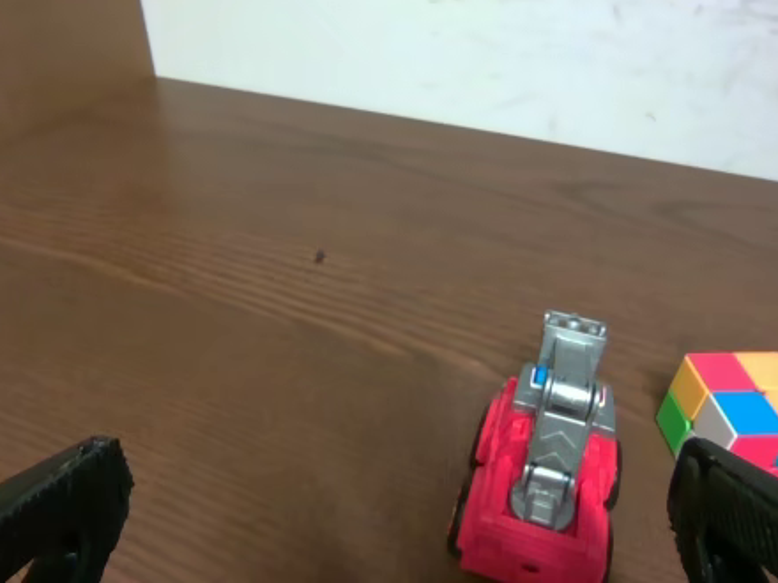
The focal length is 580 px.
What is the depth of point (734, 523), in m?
0.080
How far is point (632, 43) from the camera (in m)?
0.523
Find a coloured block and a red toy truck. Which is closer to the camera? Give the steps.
Coloured block: at (724, 373), depth ≈ 26.9 cm
Red toy truck: at (531, 523), depth ≈ 21.1 cm
Depths: 21.1 < 26.9
Closer: red toy truck
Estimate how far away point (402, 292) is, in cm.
39.0
